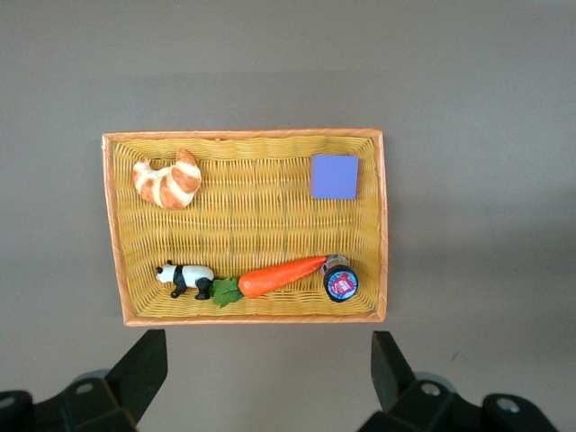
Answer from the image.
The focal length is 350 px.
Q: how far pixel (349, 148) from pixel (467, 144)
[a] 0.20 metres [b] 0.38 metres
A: a
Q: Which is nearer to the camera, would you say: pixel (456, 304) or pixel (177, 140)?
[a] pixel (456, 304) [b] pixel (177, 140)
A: b
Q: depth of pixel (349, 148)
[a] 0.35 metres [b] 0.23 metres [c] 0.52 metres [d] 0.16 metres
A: c
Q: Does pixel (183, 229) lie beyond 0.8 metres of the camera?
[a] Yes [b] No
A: b
